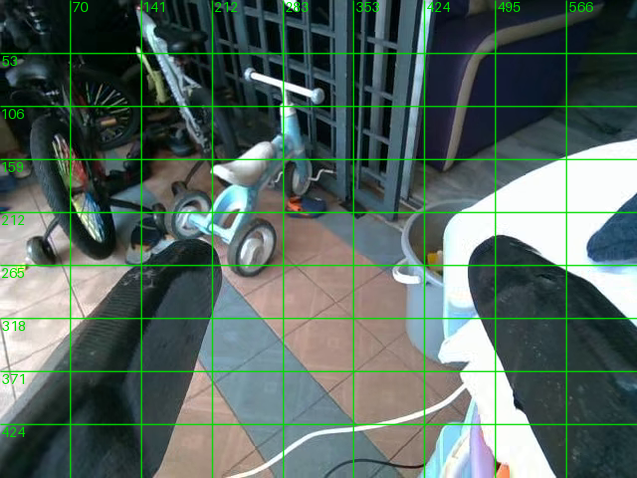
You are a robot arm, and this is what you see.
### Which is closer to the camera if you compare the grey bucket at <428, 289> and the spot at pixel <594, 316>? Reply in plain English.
The spot at pixel <594, 316> is nearer.

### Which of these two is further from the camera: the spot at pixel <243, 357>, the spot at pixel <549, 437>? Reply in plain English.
The spot at pixel <243, 357>, I'd say.

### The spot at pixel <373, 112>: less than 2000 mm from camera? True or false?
true

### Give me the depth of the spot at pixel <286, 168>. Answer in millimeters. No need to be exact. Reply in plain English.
It's 1387 mm away.

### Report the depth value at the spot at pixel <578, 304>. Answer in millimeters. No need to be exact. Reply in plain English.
67 mm from the camera.

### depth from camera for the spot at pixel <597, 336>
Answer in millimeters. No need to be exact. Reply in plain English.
The depth is 62 mm.

